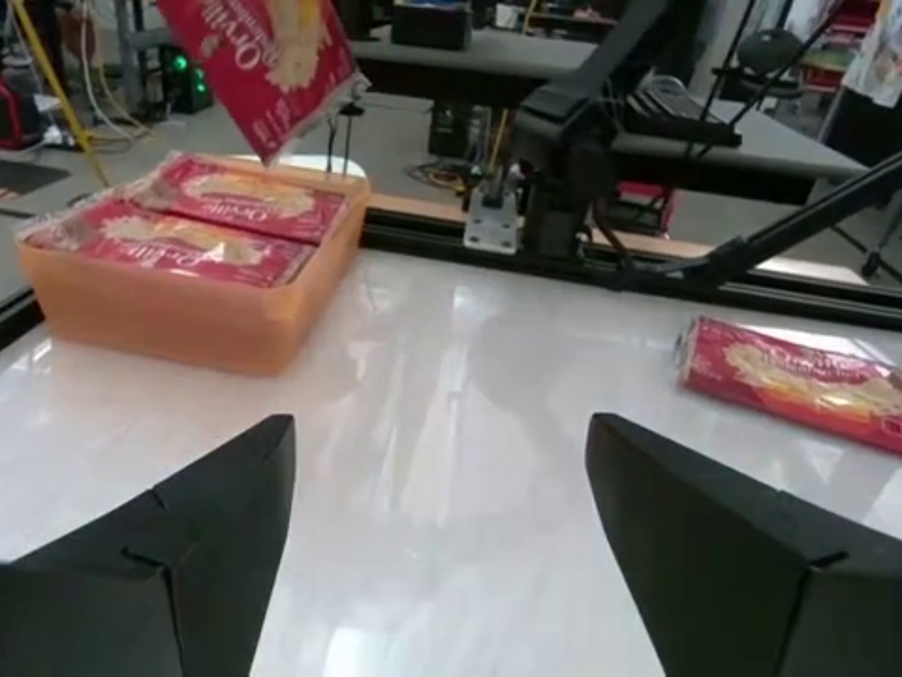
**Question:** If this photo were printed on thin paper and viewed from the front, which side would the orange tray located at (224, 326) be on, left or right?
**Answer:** Left

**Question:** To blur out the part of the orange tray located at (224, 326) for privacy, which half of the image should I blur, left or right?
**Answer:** Left

